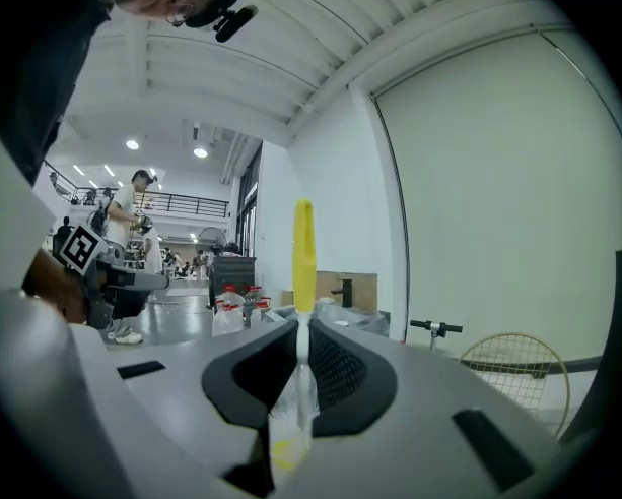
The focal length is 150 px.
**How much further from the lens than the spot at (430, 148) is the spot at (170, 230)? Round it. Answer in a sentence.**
The gap is 3.95 metres.

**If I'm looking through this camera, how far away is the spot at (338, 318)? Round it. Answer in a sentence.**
The camera is 0.85 metres from the spot at (338, 318).

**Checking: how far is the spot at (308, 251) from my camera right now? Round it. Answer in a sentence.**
I'd say 0.11 metres.

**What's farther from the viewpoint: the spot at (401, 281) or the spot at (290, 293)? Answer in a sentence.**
The spot at (290, 293) is deeper.

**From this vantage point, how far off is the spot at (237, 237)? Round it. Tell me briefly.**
Maybe 5.30 metres.

